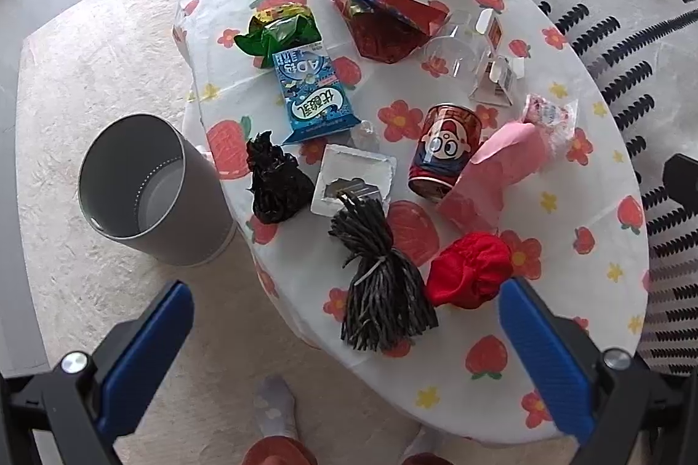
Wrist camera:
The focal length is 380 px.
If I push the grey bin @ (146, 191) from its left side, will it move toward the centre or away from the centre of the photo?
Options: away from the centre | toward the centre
toward the centre

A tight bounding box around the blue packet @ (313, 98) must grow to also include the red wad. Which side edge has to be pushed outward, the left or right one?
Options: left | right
right

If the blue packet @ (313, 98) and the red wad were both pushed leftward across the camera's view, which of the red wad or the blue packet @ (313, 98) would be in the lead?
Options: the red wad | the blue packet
the blue packet

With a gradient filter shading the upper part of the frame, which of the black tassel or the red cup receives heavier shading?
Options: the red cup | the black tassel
the red cup

